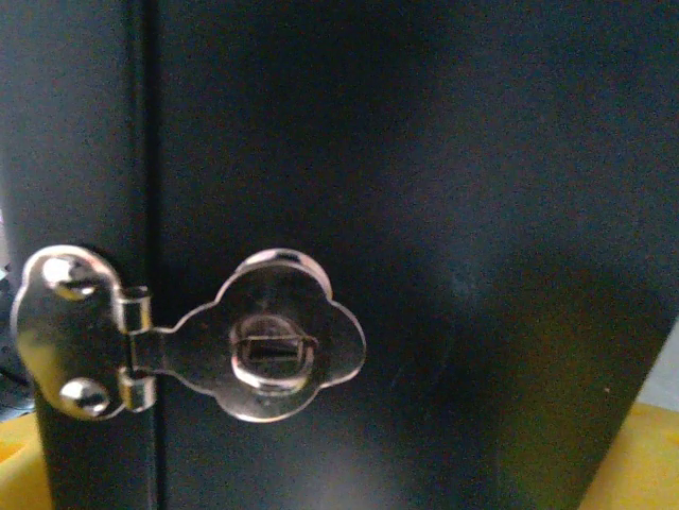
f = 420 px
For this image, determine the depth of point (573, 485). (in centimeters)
Its depth is about 7.7 cm.
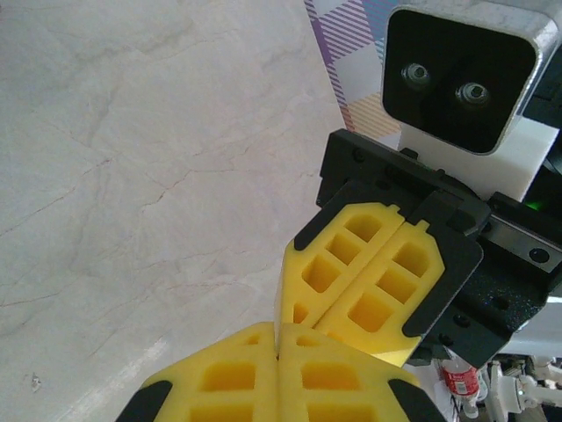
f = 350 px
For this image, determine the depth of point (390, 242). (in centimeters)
Its depth is about 11.5 cm.
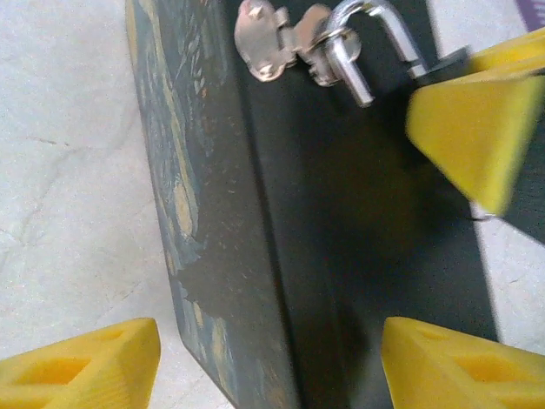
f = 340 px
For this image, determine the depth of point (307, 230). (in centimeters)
Its depth is about 9.4 cm.
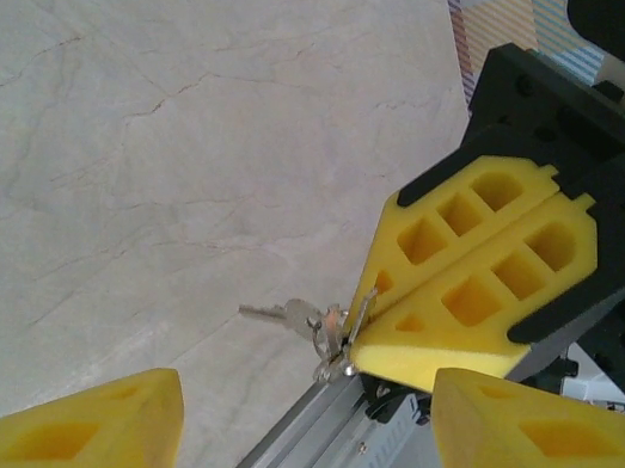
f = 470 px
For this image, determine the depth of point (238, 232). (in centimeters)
Its depth is about 31.8 cm.
